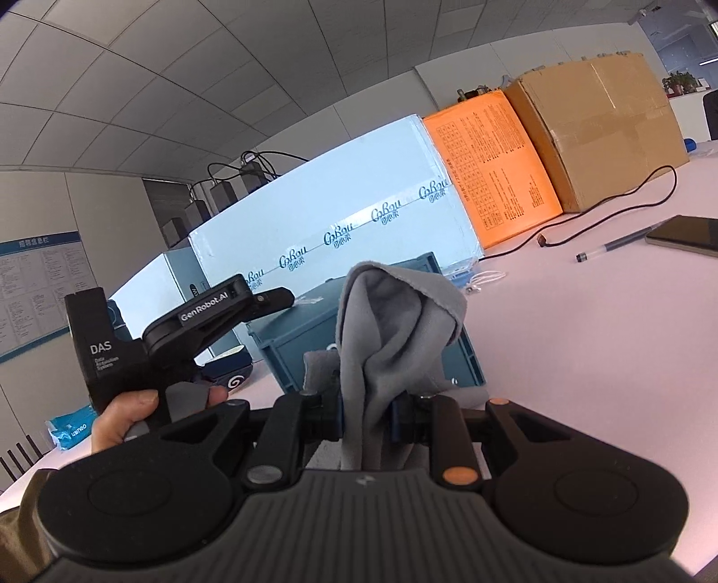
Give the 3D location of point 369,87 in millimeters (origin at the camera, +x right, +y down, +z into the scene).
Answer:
(95, -2815, 3837)

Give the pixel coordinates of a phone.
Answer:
(687,236)

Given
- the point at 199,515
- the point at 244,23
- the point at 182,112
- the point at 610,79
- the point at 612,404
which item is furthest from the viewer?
the point at 182,112

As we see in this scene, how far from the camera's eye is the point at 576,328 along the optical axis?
8.32 inches

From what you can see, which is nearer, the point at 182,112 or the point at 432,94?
the point at 182,112

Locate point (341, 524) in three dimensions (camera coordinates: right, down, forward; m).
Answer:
(-0.003, 0.035, 0.043)

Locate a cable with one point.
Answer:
(606, 215)

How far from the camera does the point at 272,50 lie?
223.5 cm

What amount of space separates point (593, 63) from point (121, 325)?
1.038 meters

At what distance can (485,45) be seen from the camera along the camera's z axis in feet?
11.140

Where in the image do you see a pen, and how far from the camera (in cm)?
(615,245), 29.5 cm

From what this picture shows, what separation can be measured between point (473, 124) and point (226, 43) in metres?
2.404

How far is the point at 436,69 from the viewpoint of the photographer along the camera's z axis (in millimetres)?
3606

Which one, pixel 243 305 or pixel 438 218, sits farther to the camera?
pixel 438 218

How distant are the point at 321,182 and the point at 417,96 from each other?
13.599 feet

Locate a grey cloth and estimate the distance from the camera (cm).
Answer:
(386, 341), 11.0 cm

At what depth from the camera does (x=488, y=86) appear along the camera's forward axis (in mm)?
3570

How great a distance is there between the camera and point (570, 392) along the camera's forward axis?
6.15 inches

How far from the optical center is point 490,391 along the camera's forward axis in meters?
0.202

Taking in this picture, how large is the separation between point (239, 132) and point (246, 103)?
62.5 centimetres

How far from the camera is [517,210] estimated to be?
1.999 feet
